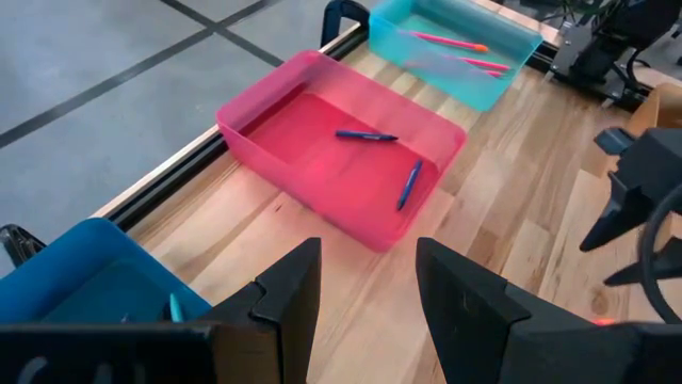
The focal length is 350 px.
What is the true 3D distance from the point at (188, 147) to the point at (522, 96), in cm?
Around 54.9 centimeters
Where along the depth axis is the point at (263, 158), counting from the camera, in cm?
Around 39.2 centimeters
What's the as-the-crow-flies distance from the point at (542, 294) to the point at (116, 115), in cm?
Around 188.4 centimeters
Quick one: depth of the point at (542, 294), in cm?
Around 39.3 centimeters
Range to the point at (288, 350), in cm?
Around 6.2 centimeters
